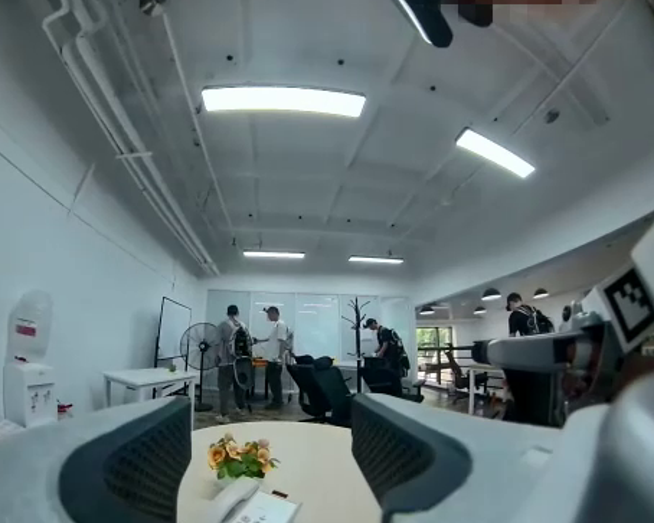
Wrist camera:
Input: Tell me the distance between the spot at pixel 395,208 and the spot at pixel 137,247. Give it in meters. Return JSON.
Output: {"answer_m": 4.581}
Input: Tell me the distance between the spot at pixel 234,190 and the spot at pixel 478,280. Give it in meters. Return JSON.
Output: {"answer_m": 4.973}
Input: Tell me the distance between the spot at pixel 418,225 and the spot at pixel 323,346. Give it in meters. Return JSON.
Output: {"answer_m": 3.583}
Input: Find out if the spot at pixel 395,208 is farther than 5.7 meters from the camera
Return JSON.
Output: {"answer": false}
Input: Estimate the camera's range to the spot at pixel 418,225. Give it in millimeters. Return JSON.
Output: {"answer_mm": 5132}
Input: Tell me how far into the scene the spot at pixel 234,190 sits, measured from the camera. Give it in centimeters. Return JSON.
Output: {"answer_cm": 359.7}
